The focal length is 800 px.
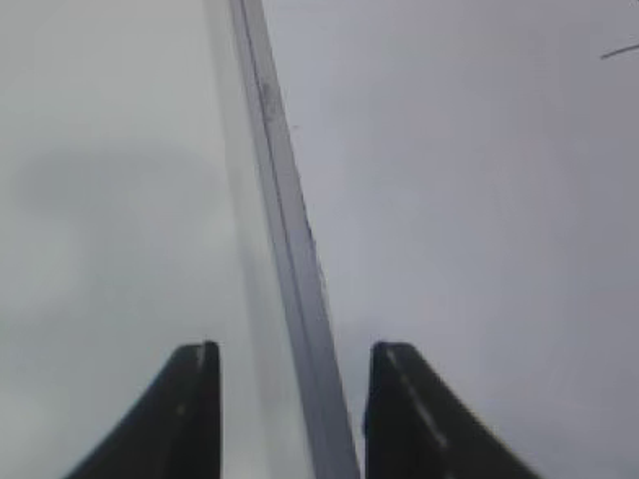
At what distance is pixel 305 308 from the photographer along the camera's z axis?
14.36 inches

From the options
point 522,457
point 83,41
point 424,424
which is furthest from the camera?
point 83,41

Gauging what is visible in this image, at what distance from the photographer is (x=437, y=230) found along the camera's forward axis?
38.5 cm

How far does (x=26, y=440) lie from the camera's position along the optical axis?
335mm

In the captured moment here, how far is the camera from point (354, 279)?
1.218 feet

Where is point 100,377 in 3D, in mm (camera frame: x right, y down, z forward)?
(-96, 60, 350)

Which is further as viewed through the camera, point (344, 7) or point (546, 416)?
point (344, 7)

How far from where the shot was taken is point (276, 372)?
0.351 m

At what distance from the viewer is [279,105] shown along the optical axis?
435 mm

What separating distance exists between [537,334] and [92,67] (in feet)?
0.930

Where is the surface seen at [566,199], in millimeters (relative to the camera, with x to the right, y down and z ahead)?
(119, -20, 393)

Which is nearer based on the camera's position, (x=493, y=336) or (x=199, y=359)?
(x=199, y=359)

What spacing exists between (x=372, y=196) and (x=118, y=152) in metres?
0.138

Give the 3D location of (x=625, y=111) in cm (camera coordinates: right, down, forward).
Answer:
(15.7, -6.6, 42.0)

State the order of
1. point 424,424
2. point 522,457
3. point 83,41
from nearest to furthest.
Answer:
point 424,424, point 522,457, point 83,41

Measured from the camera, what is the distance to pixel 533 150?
41.0 centimetres

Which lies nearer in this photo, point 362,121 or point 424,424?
point 424,424

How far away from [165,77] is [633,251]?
0.262 m

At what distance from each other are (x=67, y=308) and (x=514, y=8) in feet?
0.974

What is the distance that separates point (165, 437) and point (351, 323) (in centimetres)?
27.3

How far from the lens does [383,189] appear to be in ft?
1.309

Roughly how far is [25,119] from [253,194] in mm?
139

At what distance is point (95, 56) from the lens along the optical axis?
1.505ft
